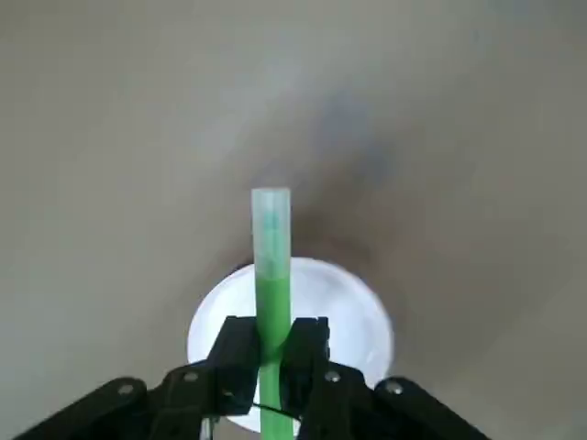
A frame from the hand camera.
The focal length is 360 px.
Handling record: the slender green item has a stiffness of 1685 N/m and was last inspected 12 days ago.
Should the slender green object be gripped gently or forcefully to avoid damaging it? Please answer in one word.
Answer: Gently
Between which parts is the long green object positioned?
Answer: The black gripper jaws
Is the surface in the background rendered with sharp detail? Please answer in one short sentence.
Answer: No, the background surface appears soft and blurry.
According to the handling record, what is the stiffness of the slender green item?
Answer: 1685 N/m
Between the marker @ (271, 267) and the point at (359, 206), which is at greater depth?
Answer: The point at (359, 206).
